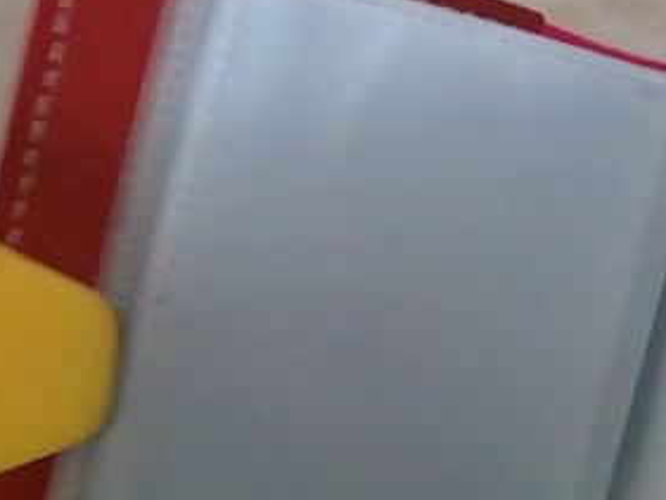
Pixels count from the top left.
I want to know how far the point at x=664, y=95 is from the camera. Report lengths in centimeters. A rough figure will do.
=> 11 centimeters
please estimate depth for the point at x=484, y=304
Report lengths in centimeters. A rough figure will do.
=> 11 centimeters
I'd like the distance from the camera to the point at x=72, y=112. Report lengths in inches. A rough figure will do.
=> 4 inches
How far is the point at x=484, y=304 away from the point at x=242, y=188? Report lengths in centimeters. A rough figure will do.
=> 3 centimeters
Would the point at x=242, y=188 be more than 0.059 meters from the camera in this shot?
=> yes
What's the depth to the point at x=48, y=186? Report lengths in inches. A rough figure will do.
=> 4 inches
